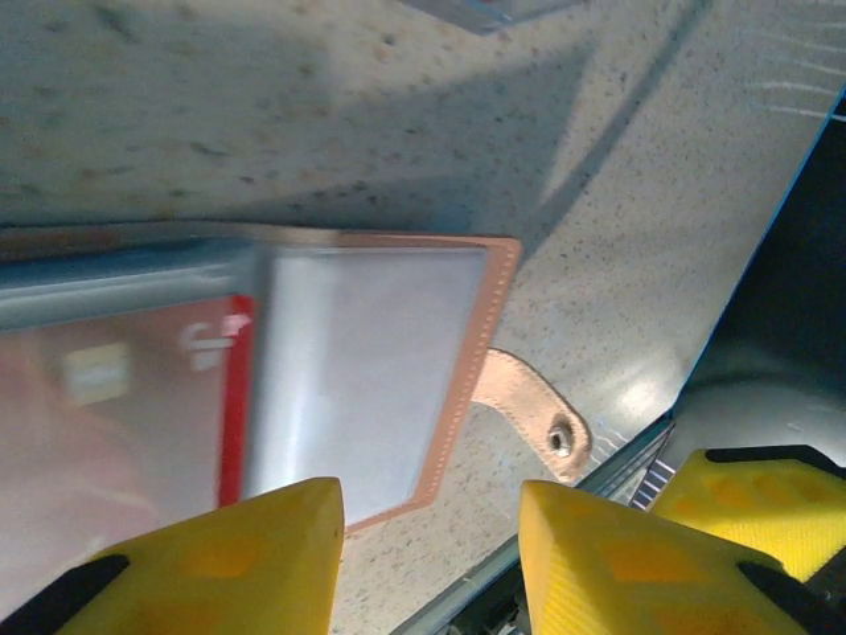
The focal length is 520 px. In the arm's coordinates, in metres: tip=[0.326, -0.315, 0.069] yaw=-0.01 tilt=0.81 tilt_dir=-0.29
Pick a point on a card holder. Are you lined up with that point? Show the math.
Card holder: at (372, 372)
Going straight down, the gripper lands at: (291, 380)
Error right in the picture ≈ 0.023 m
Error up in the picture ≈ -0.014 m
Picture right, in the arm's axes = (cos(yaw), sin(yaw)) = (cos(-0.01), sin(-0.01)) = (1.000, -0.010)
Picture up, in the arm's axes = (-sin(yaw), cos(yaw)) = (0.010, 1.000)
Move = error right × picture right + error up × picture up = 0.023 × (1.000, -0.010) + (-0.014) × (0.010, 1.000) = (0.023, -0.014) m
Goal = tip + move = (0.326, -0.315) + (0.023, -0.014) = (0.349, -0.329) m
Distance to move = √(0.023² + (-0.014)²) = 0.027 m
Lined up (within 0.02 m)? 0.027 ≥ 0.02, so no
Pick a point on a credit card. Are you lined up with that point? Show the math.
Credit card: at (120, 398)
Going straight down, the gripper lands at: (291, 380)
Error right in the picture ≈ -0.031 m
Error up in the picture ≈ 0.019 m, ignoring height (the point only appears below the landing spot because of the viewpoint)
Picture right, in the arm's axes = (cos(yaw), sin(yaw)) = (cos(-0.01), sin(-0.01)) = (1.000, -0.010)
Picture up, in the arm's axes = (-sin(yaw), cos(yaw)) = (0.010, 1.000)
Move = error right × picture right + error up × picture up = -0.031 × (1.000, -0.010) + 0.019 × (0.010, 1.000) = (-0.031, 0.019) m
Goal = tip + move = (0.326, -0.315) + (-0.031, 0.019) = (0.295, -0.296) m
Distance to move = √((-0.031)² + 0.019²) = 0.036 m
Lined up (within 0.02 m)? 0.036 ≥ 0.02, so no
